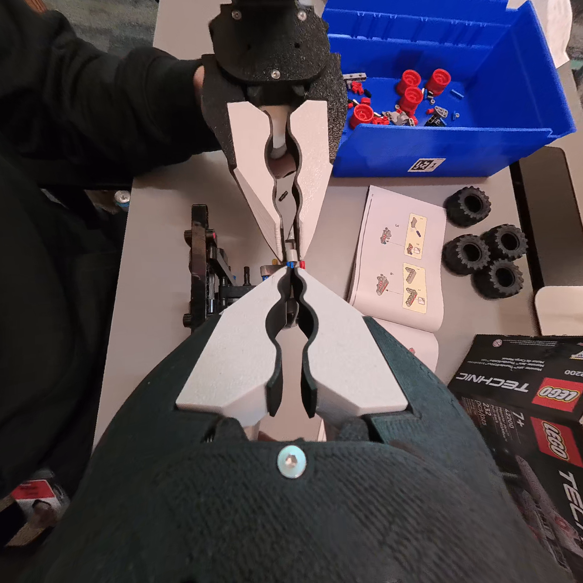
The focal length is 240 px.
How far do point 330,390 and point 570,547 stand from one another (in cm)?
31.9

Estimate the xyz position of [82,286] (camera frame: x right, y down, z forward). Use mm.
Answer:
(-255, -6, 299)

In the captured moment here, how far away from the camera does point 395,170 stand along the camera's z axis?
0.358 m

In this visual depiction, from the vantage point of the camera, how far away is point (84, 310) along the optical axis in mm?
295

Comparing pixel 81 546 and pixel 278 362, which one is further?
pixel 278 362

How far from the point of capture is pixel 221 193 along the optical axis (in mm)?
340

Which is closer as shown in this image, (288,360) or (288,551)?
(288,551)

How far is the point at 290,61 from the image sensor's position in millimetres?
152

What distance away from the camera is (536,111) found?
334 mm

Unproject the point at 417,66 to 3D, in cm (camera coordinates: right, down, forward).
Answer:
(20.5, -36.7, 39.8)

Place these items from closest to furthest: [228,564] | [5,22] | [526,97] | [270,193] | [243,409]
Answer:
1. [228,564]
2. [243,409]
3. [270,193]
4. [5,22]
5. [526,97]

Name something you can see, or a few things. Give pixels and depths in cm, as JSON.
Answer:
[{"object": "parts bin", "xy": [441, 148], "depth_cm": 31.3}, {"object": "box", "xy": [520, 410], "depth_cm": 23.0}, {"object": "table", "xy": [164, 221], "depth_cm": 32.2}, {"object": "open booklet", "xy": [400, 258], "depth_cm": 34.8}]

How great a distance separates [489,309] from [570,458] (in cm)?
20.0

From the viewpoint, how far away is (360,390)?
6.8 centimetres

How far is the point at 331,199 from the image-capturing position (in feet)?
1.176

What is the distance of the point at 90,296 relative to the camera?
303 mm

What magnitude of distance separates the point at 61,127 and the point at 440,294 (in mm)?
506

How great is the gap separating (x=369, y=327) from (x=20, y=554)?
0.452 meters
